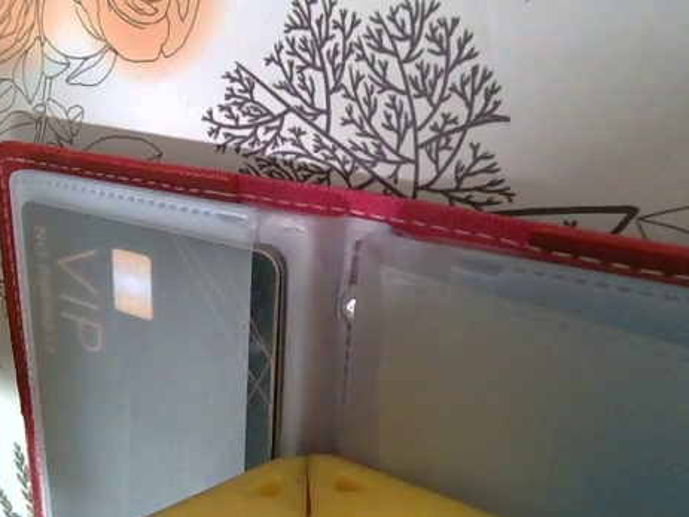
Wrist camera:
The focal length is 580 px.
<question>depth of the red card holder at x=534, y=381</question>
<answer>I'd say 7.5 cm.</answer>
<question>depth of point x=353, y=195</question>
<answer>I'd say 8.1 cm.</answer>
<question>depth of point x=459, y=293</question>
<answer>I'd say 7.7 cm.</answer>
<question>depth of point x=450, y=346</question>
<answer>I'd say 7.9 cm.</answer>
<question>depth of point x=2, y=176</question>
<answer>I'd say 11.5 cm.</answer>
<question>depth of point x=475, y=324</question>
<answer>I'd say 7.7 cm.</answer>
